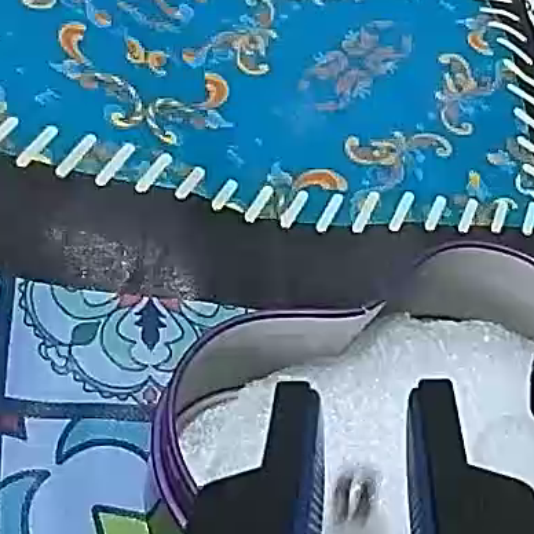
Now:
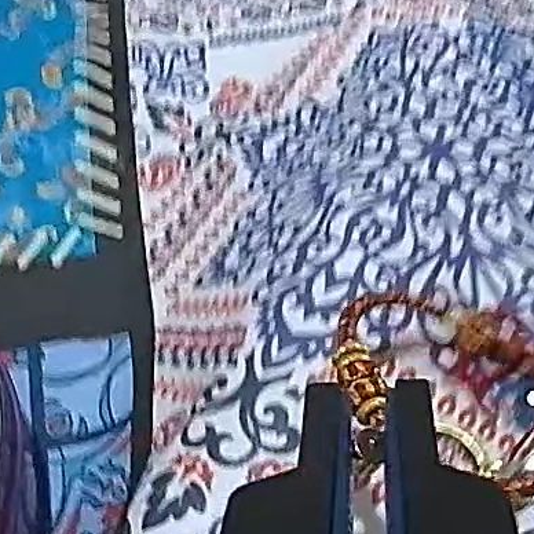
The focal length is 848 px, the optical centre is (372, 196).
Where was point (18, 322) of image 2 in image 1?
hidden
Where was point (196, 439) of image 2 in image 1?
out of view
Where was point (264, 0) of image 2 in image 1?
out of view
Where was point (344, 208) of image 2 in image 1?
out of view
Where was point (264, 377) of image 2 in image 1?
out of view
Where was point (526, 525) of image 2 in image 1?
out of view
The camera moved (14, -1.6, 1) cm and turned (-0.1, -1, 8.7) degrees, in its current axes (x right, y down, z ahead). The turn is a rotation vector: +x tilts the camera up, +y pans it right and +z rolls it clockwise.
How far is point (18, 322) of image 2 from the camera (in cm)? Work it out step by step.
Match in image 1: hidden, so can't triangulate
Depth ≈ 21.5 cm
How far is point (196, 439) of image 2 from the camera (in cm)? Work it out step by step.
Match in image 1: out of view, so can't triangulate
Depth ≈ 16.3 cm
